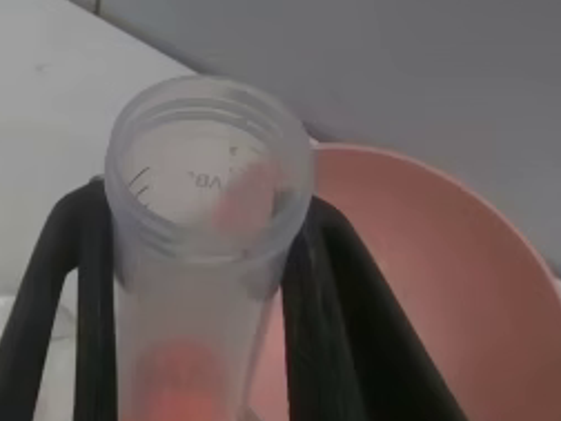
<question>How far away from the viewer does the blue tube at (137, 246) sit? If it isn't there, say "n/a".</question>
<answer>n/a</answer>
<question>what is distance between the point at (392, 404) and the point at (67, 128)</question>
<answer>31.9 cm</answer>
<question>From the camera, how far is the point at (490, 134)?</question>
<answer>38.5 cm</answer>
